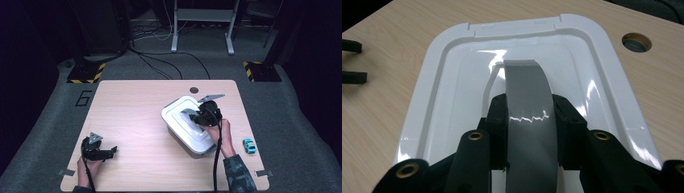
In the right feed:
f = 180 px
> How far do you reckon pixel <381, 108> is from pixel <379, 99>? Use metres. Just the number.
0.020
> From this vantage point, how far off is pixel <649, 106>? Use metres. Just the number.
0.253
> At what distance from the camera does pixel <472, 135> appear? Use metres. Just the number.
0.072
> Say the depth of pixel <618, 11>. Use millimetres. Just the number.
358
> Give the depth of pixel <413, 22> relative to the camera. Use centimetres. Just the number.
40.6
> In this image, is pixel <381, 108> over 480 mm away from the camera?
No
